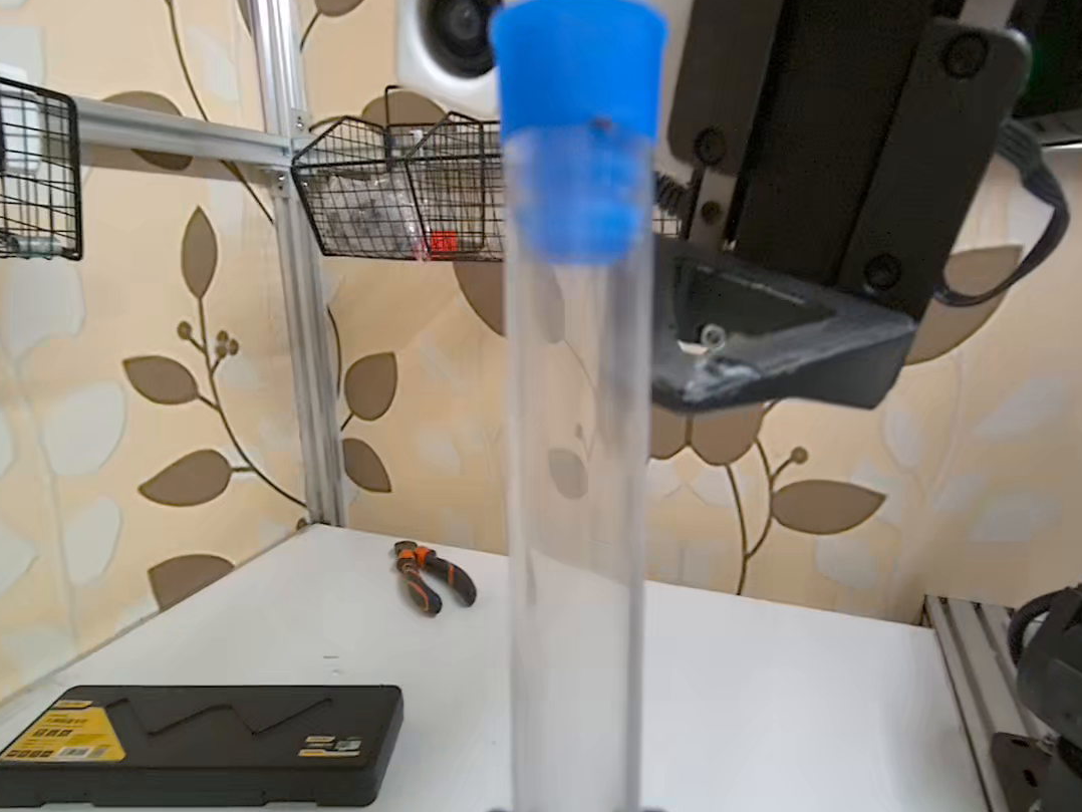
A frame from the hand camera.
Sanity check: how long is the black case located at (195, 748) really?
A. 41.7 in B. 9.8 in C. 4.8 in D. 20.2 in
B.
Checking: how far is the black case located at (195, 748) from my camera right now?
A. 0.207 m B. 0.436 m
B.
